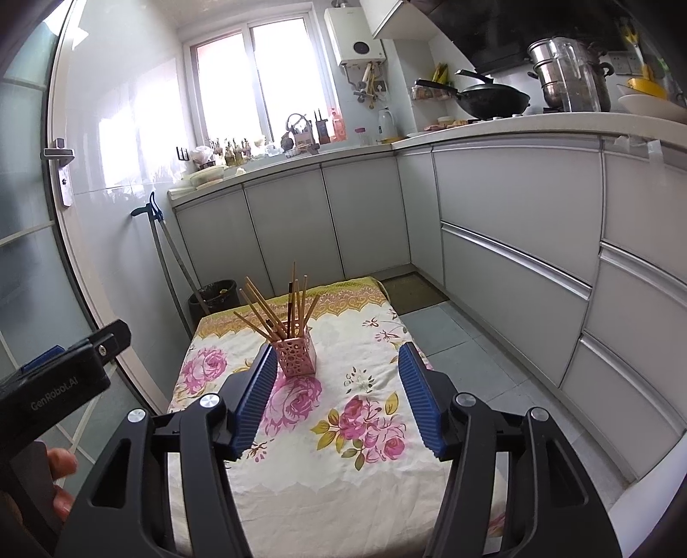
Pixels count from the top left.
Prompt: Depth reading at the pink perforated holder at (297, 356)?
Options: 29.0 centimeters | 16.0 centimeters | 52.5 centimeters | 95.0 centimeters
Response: 52.5 centimeters

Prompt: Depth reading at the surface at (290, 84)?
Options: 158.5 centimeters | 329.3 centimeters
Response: 158.5 centimeters

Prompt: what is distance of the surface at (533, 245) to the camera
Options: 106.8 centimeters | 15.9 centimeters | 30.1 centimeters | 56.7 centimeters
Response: 56.7 centimeters

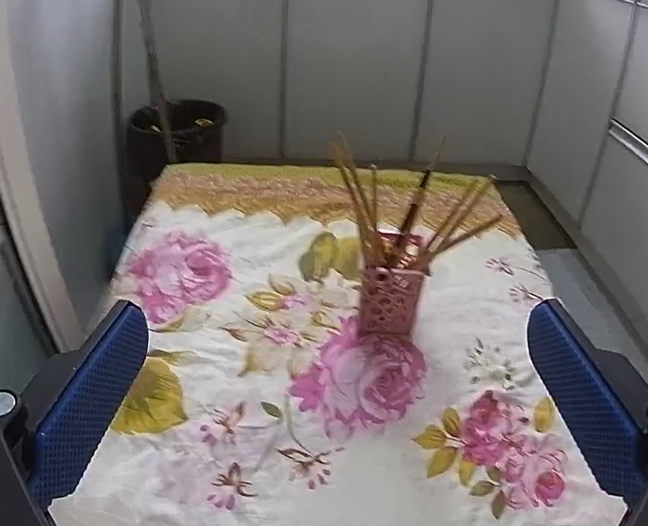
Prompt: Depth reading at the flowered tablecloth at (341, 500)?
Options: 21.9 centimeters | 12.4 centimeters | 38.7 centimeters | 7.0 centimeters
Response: 38.7 centimeters

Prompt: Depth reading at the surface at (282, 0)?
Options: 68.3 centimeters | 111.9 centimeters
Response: 111.9 centimeters

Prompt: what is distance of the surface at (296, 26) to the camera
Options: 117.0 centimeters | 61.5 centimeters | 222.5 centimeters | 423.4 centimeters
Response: 117.0 centimeters

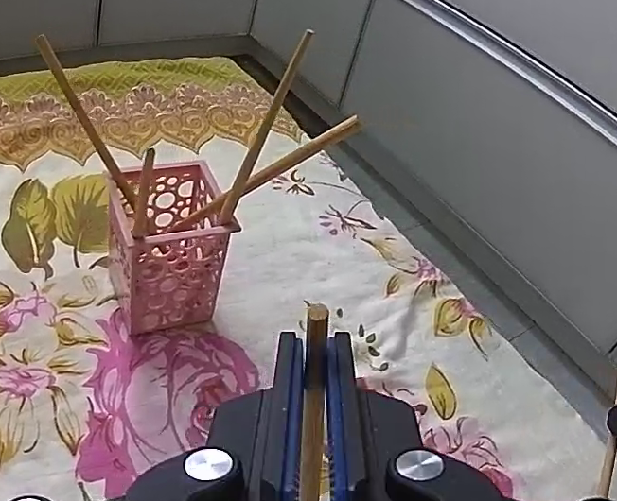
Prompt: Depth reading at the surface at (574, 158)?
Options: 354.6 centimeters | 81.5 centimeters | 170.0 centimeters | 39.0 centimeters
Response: 81.5 centimeters

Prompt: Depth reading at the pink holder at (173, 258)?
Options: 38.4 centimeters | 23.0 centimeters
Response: 38.4 centimeters

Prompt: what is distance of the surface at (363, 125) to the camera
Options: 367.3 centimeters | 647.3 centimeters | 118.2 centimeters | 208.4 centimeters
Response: 118.2 centimeters

